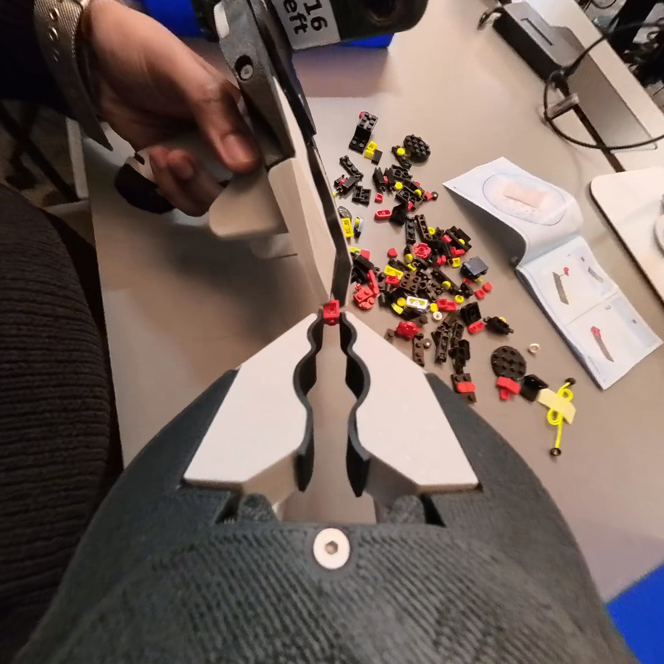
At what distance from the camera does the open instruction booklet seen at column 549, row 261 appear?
approx. 303 millimetres

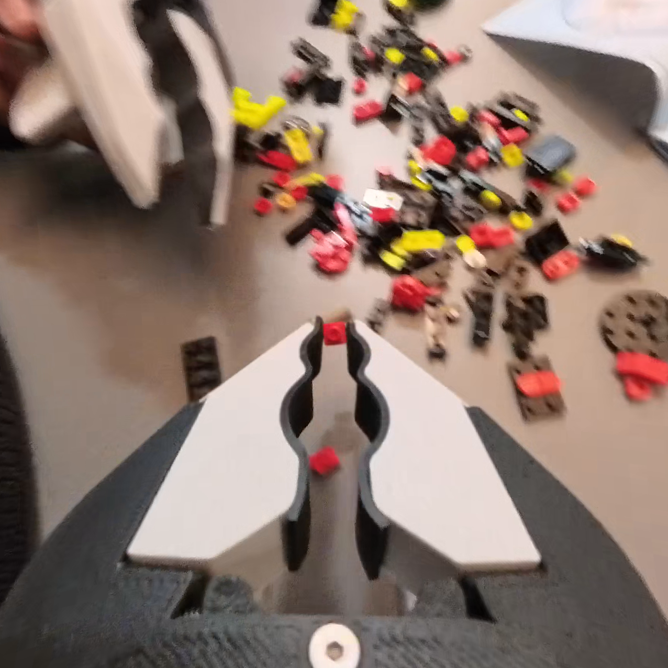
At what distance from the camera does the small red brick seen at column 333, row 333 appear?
approx. 165 millimetres

